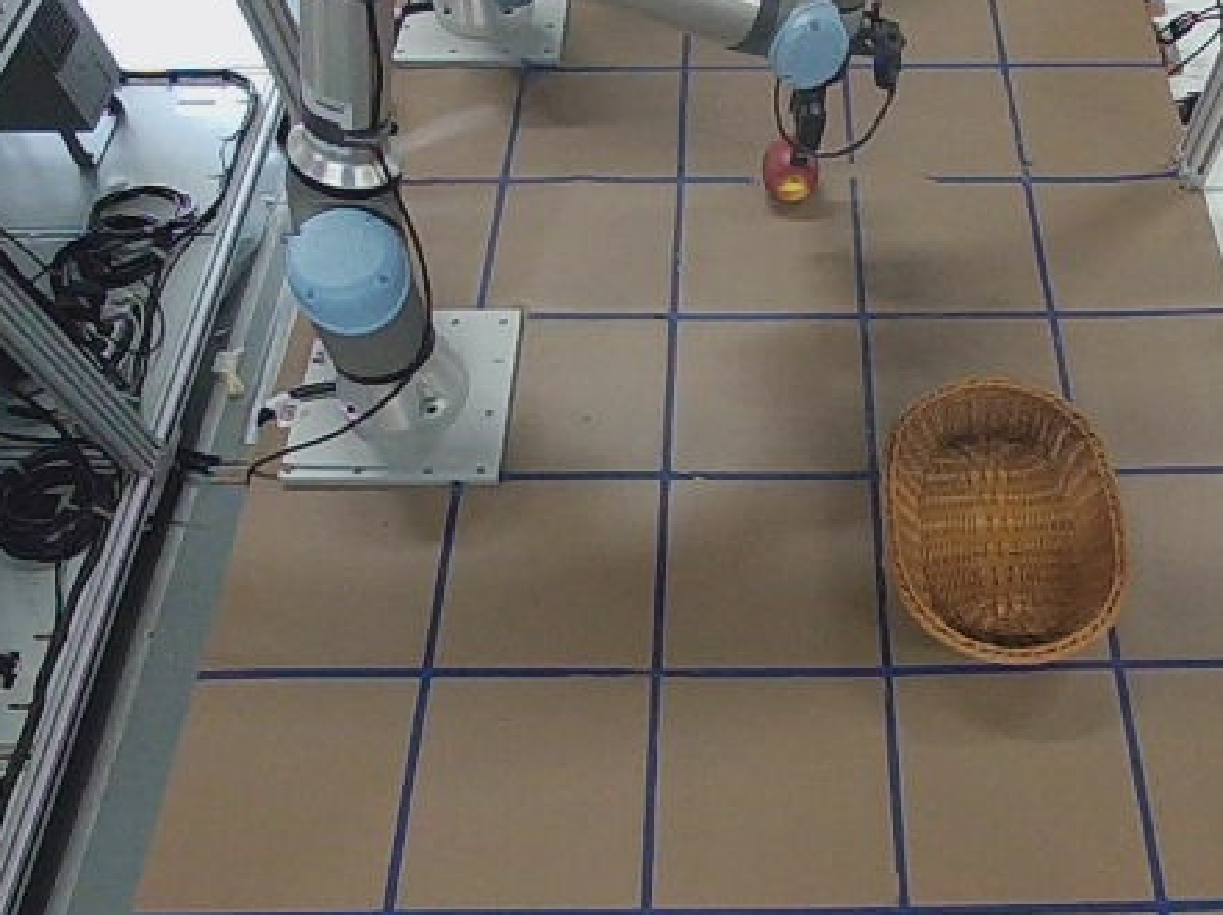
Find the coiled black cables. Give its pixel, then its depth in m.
(51, 503), 1.999 m
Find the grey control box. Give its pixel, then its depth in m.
(65, 79), 2.191 m
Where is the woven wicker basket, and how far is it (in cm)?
(1008, 500), 113.9 cm
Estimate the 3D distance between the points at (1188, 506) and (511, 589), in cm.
75.9
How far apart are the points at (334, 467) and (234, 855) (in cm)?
42.9
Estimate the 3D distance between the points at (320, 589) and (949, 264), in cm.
86.5
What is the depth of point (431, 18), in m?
1.566
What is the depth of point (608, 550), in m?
1.134
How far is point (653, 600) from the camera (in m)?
1.102
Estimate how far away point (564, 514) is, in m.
1.155
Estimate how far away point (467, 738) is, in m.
1.029
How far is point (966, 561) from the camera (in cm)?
110.8
